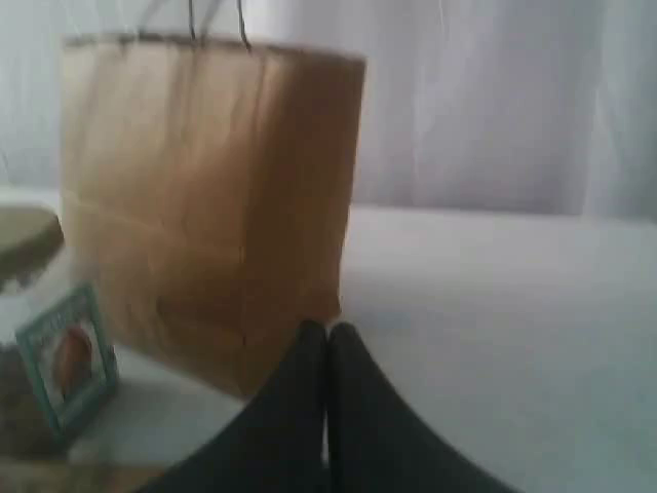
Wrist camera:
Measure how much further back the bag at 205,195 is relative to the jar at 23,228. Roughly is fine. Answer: It's 57 millimeters deeper.
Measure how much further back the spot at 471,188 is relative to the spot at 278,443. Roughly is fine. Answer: It's 708 millimeters deeper.
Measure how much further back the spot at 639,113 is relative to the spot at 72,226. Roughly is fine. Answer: It's 217 millimeters deeper.
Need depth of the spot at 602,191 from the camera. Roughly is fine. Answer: Around 732 millimeters.
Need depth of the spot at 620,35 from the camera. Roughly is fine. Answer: The depth is 642 millimeters.
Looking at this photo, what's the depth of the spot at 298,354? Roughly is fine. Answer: The camera is 97 millimeters from the spot at 298,354.
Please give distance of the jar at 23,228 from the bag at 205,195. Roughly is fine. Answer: Looks like 107 millimeters.
